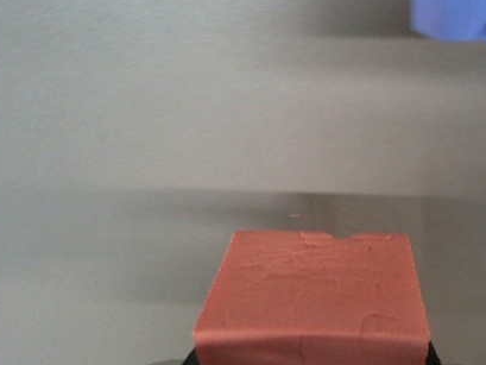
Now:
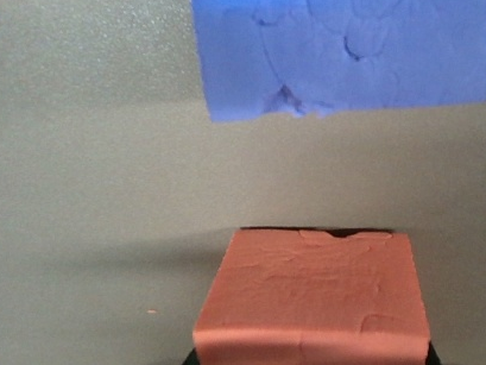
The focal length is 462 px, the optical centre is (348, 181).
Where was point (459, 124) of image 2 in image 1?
out of view
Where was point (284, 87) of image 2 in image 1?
out of view
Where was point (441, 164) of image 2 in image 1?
out of view
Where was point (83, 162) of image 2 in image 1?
[259, 86]
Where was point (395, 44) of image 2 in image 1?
out of view
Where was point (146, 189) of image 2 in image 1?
[307, 114]
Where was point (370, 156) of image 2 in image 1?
out of view
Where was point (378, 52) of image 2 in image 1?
out of view
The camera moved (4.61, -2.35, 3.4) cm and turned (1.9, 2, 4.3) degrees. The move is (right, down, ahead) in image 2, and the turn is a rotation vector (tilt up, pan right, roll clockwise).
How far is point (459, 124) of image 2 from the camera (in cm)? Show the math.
In image 1: out of view, so can't triangulate
Estimated depth ≈ 16.1 cm
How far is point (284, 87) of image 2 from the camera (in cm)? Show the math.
In image 1: out of view, so can't triangulate
Estimated depth ≈ 9.9 cm
